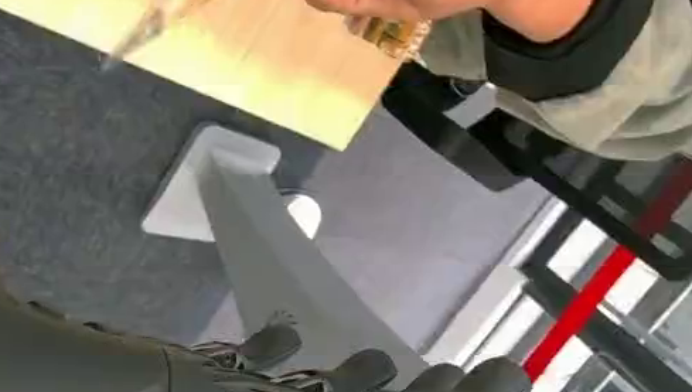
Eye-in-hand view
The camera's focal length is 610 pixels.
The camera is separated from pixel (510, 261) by 11 feet.
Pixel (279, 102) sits 2 feet from the camera.
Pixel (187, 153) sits 5 feet from the camera.
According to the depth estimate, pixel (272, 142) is 5 feet from the camera.
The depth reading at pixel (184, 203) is 5 feet.
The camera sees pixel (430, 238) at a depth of 9 feet.
